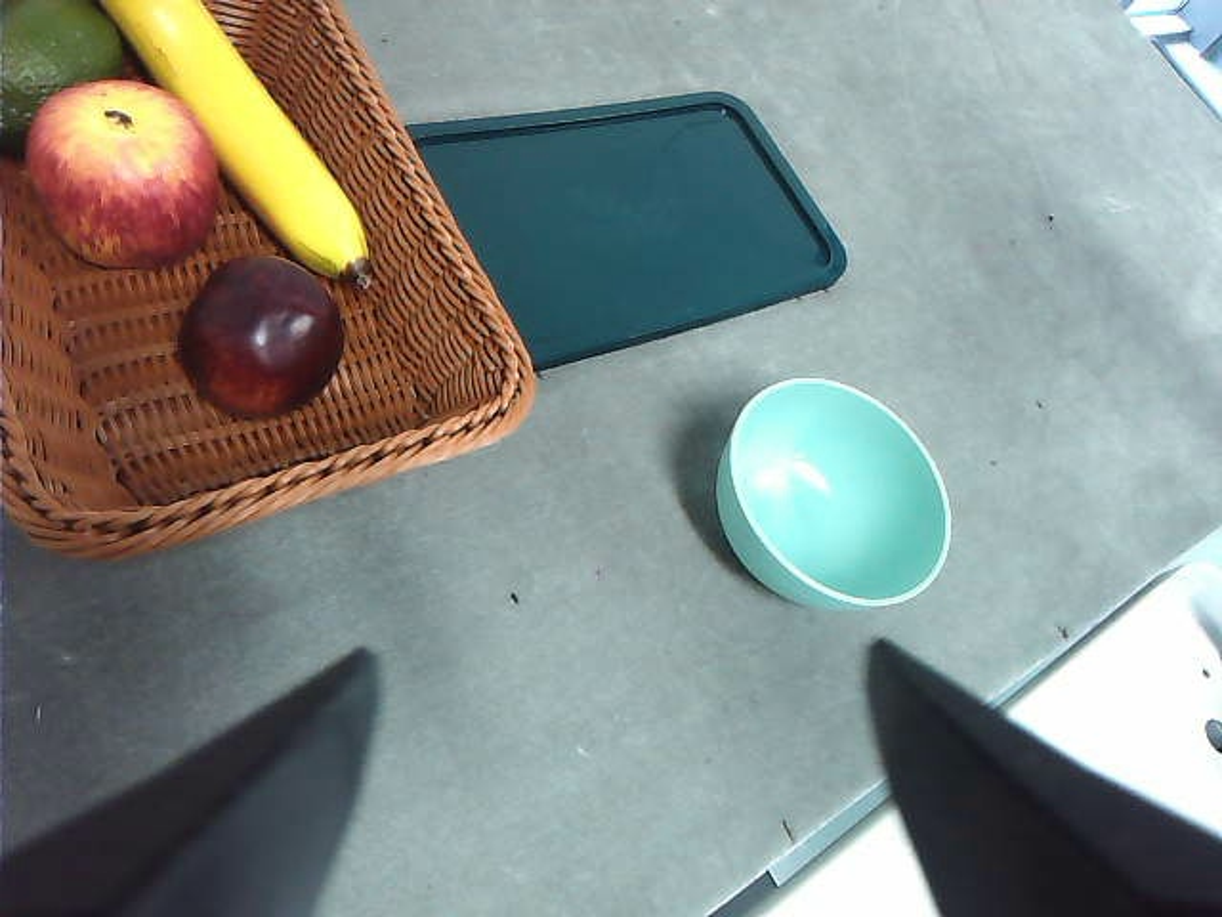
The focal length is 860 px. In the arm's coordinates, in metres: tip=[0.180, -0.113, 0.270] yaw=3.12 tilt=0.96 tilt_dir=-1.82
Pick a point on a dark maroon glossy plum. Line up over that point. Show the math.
Dark maroon glossy plum: pixel (260, 342)
Spot straight below the gripper: (426, 885)
Error right in the image ≈ -0.092 m
Error up in the image ≈ 0.175 m
Image right, in the arm's axes = (cos(yaw), sin(yaw)) = (cos(3.12), sin(3.12)) = (-1.000, 0.022)
Image up, in the arm's axes = (-sin(yaw), cos(yaw)) = (-0.022, -1.000)
Move = error right × image right + error up × image up = -0.092 × (-1.000, 0.022) + 0.175 × (-0.022, -1.000) = (0.088, -0.177) m
Goal = tip + move = (0.180, -0.113) + (0.088, -0.177) = (0.268, -0.290) m
Length of the move = √(0.088² + (-0.177)²) = 0.198 m
Lined up before the move (within 0.02 m)? 0.198 ≥ 0.02, so no
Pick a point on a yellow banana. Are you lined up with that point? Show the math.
Yellow banana: pixel (176, 37)
Spot straight below the gripper: (426, 885)
Error right in the image ≈ -0.157 m
Error up in the image ≈ 0.324 m
Image right, in the arm's axes = (cos(yaw), sin(yaw)) = (cos(3.12), sin(3.12)) = (-1.000, 0.022)
Image up, in the arm's axes = (-sin(yaw), cos(yaw)) = (-0.022, -1.000)
Move = error right × image right + error up × image up = -0.157 × (-1.000, 0.022) + 0.324 × (-0.022, -1.000) = (0.150, -0.327) m
Goal = tip + move = (0.180, -0.113) + (0.150, -0.327) = (0.330, -0.440) m
Length of the move = √(0.150² + (-0.327)²) = 0.360 m
Lined up (within 0.02 m)? 0.360 ≥ 0.02, so no
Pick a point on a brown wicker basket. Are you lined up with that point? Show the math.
Brown wicker basket: pixel (125, 467)
Spot straight below the gripper: (426, 885)
Error right in the image ≈ -0.138 m
Error up in the image ≈ 0.144 m
Image right, in the arm's axes = (cos(yaw), sin(yaw)) = (cos(3.12), sin(3.12)) = (-1.000, 0.022)
Image up, in the arm's axes = (-sin(yaw), cos(yaw)) = (-0.022, -1.000)
Move = error right × image right + error up × image up = -0.138 × (-1.000, 0.022) + 0.144 × (-0.022, -1.000) = (0.135, -0.147) m
Goal = tip + move = (0.180, -0.113) + (0.135, -0.147) = (0.315, -0.260) m
Length of the move = √(0.135² + (-0.147)²) = 0.200 m
Lined up (within 0.02 m)? 0.200 ≥ 0.02, so no
